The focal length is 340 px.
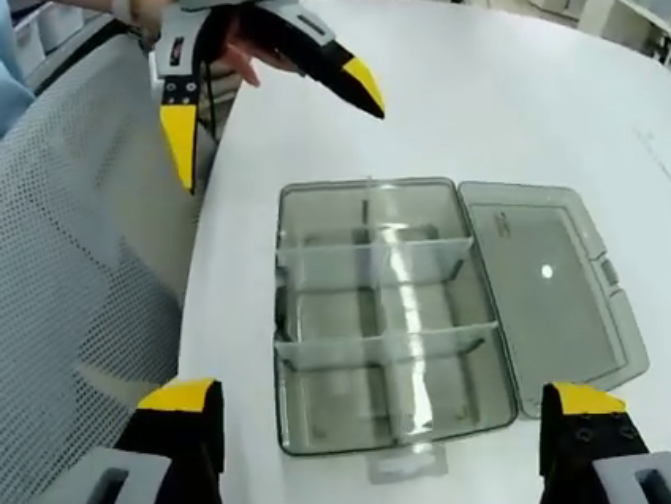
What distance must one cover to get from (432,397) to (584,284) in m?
0.132

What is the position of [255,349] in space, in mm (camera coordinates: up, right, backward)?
(-62, -53, -206)

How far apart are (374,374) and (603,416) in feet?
0.431

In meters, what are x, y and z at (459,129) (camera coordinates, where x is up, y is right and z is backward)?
(0.128, 0.126, -0.313)

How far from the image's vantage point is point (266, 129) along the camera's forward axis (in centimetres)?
32.3

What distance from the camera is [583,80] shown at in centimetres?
40.0

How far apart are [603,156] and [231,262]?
415 mm

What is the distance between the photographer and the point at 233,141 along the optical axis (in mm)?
316

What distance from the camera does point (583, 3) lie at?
246.5 centimetres

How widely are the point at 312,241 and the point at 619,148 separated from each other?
0.405 meters

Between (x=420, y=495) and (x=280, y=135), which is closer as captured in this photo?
(x=420, y=495)

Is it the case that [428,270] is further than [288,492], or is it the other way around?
[428,270]

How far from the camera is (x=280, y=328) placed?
6.66 inches

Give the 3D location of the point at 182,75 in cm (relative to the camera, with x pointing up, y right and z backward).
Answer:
(9.6, -9.0, -15.6)

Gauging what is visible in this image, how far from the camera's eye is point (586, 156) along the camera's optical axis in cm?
29.2

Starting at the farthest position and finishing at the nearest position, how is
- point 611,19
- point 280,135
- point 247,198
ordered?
point 611,19
point 280,135
point 247,198

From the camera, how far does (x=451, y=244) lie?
7.12 inches

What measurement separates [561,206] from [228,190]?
0.911 ft

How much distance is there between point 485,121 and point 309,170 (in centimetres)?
20.2

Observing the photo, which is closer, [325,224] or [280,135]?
[325,224]

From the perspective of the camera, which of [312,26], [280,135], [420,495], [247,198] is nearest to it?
[420,495]

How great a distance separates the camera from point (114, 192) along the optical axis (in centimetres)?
23.5

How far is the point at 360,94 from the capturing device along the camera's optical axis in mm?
219
